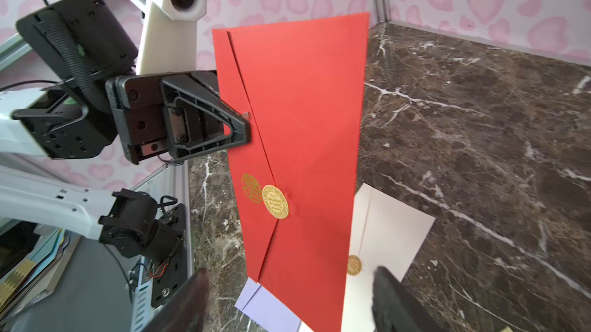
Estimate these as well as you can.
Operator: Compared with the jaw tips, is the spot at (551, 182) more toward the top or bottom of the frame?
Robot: top
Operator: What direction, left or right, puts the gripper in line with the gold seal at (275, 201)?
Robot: left
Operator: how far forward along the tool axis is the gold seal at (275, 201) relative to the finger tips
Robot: 6.9 centimetres
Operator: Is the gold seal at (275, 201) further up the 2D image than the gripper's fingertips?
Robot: yes
